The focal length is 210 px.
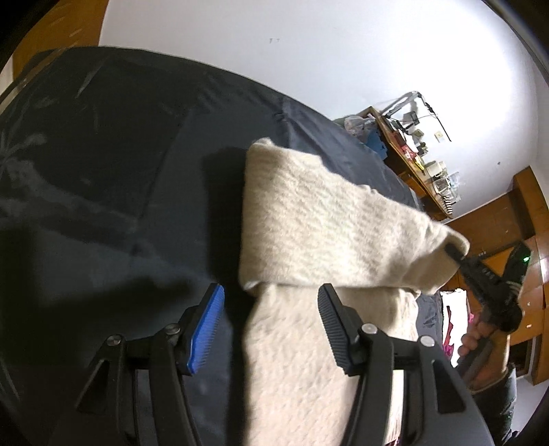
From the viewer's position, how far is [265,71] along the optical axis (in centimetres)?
115.8

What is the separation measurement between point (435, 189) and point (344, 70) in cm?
165.0

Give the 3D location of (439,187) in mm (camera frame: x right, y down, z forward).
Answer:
(1984, -579, 1850)

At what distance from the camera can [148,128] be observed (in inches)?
7.80

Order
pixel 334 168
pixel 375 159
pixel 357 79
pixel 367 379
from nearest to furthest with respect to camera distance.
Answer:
pixel 367 379, pixel 334 168, pixel 375 159, pixel 357 79

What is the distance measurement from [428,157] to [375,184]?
7.211 ft

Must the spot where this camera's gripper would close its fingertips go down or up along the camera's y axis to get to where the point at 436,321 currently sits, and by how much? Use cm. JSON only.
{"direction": "down", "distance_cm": 23.4}

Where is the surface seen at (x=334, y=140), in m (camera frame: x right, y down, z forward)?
(0.148, -0.223, 0.437)

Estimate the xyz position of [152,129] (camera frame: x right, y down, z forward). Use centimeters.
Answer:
(-14.1, -12.7, 20.0)

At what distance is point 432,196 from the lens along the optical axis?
1634 millimetres

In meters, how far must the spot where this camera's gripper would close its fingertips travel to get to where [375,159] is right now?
0.591

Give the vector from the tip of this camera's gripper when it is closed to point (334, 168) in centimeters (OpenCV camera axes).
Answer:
(12.5, -16.7, 25.2)

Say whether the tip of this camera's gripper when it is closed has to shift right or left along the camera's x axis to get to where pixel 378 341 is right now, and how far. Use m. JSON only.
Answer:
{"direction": "right", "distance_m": 0.043}

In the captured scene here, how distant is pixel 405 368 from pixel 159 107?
34.4 centimetres

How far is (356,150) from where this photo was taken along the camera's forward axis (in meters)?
0.492

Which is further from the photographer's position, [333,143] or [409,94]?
[409,94]

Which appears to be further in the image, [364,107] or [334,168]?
[364,107]

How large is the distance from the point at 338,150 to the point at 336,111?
4.689 feet

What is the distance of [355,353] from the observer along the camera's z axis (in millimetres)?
70

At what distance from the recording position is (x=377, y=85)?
1179mm

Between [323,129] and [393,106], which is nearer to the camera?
[323,129]

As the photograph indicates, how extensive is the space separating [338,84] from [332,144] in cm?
131.0

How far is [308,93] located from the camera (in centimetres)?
133.5

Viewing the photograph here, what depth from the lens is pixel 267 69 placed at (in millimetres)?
1138

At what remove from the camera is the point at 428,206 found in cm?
203.5

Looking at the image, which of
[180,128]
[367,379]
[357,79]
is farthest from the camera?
[357,79]

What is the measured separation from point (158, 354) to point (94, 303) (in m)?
0.115
